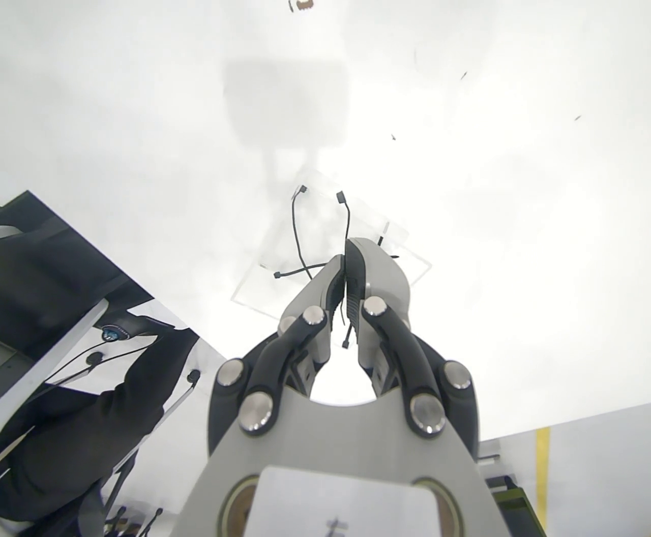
How far off is pixel (x=538, y=469) from whoever took this picture?
194.0 centimetres
How far off is pixel (x=384, y=483) from whoever took this picture?
4.5 centimetres
How far off is pixel (x=271, y=216) from whoever took this picture?
16.5 centimetres
How far off is pixel (x=604, y=137) from whoever took this picture?
14.2 centimetres
